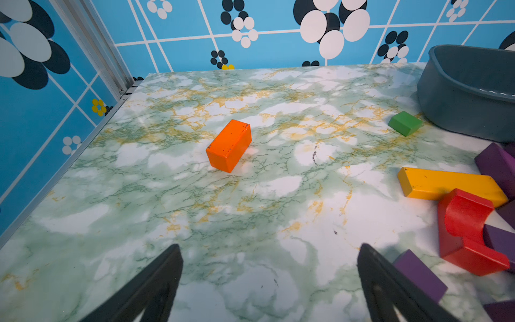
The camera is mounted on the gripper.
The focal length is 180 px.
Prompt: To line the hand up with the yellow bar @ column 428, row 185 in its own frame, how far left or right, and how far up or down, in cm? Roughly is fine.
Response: Right: 17 centimeters / down: 3 centimeters

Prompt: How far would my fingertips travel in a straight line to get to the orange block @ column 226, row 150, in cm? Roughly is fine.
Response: About 13 centimeters

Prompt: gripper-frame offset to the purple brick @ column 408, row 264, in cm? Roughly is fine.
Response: Right: 11 centimeters / down: 5 centimeters / forward: 3 centimeters

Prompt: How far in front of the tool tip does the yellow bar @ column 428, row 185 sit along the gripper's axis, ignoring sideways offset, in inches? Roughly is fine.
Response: About 4 inches

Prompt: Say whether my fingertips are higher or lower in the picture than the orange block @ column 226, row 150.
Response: Lower

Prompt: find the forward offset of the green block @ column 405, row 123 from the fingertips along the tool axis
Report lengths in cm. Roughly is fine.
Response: About 18 centimeters

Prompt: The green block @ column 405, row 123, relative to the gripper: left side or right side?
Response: Right

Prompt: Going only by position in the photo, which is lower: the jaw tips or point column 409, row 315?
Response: Point column 409, row 315

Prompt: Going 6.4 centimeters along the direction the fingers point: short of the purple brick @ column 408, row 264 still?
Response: No

